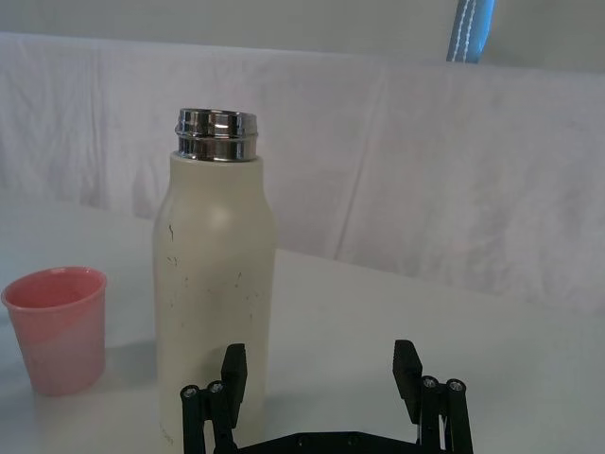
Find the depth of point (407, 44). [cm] 75.7 cm from the camera.
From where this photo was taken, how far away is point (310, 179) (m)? It's about 0.625 m away.
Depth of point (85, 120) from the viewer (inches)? It's 29.2 in away.
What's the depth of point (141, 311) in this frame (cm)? Looks like 40.9 cm.
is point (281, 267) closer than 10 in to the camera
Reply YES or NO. NO.
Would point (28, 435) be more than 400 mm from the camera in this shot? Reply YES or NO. NO.
